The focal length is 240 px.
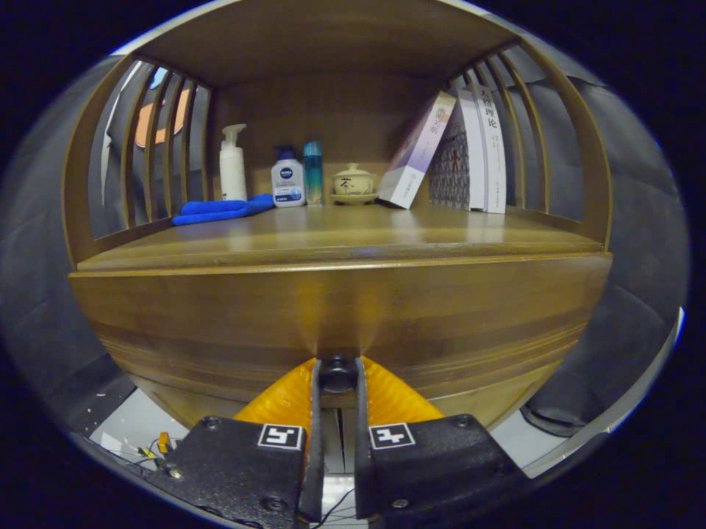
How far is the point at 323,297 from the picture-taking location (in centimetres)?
13.0

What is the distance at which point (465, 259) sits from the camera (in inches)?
5.16

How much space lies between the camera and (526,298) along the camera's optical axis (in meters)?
0.139

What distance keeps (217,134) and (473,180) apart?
20.49 inches

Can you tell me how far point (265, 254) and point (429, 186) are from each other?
41.7 centimetres

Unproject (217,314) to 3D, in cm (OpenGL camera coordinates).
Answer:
(-8.6, -3.6, -13.1)

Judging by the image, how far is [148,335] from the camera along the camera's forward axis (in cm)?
13.6

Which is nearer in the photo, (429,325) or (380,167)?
(429,325)

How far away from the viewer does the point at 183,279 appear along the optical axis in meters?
0.121

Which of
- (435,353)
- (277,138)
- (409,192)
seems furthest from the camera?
(277,138)

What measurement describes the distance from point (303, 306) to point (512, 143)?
0.384 metres

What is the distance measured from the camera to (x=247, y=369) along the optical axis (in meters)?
0.148

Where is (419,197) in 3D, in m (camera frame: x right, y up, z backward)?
(0.136, 0.157, -0.452)

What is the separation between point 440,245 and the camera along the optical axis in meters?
0.135

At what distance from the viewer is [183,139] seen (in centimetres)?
29.5

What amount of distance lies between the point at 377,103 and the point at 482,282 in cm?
46.9

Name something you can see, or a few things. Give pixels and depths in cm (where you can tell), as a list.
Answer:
- drawer [335,330]: 13.9 cm
- worktop [335,235]

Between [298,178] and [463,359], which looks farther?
[298,178]
